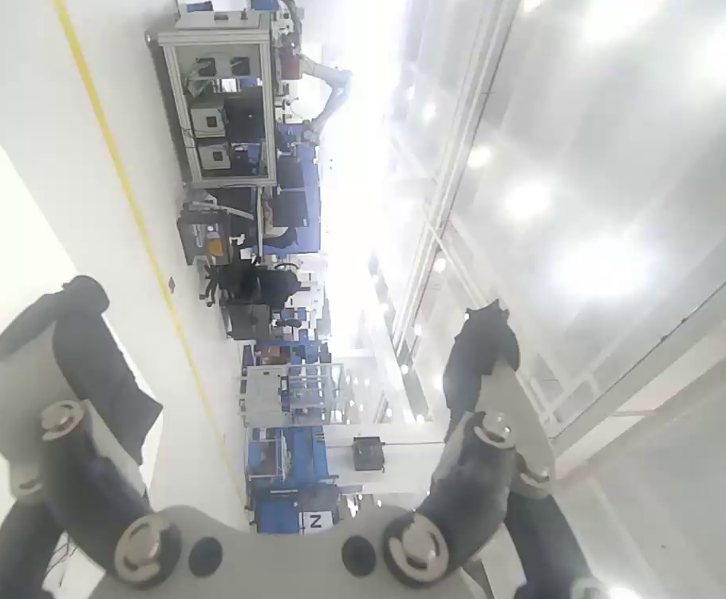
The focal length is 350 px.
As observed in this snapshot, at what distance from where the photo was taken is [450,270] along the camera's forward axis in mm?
8500

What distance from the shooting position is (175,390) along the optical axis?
273.2 centimetres

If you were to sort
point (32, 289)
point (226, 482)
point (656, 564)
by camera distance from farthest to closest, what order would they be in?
point (656, 564) > point (226, 482) > point (32, 289)

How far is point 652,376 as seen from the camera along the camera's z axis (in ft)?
17.140

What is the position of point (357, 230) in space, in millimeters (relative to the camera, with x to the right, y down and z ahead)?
(-223, -1481, 7861)

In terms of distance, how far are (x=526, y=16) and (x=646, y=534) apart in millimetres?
8197

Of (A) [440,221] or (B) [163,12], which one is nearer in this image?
(B) [163,12]

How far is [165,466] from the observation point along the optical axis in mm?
2478

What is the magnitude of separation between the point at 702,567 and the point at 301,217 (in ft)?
22.354

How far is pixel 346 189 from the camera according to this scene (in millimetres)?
7605

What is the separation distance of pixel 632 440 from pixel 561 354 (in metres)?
1.472

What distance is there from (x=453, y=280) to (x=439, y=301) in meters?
0.792

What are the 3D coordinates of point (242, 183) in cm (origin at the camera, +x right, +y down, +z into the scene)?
(-116.7, -110.3, 321.5)

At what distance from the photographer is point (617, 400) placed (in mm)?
5653

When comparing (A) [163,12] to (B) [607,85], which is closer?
(A) [163,12]

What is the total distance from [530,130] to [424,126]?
2.450m

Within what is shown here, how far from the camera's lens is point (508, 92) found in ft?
22.698

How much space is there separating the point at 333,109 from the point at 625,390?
5211 millimetres

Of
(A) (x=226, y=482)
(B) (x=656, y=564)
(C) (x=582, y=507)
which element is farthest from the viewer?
(C) (x=582, y=507)

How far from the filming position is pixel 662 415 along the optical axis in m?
5.814

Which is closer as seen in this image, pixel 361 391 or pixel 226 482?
pixel 226 482

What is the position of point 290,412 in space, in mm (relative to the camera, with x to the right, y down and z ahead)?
(-1463, 2221, 6752)

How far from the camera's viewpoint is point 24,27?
1.178 metres
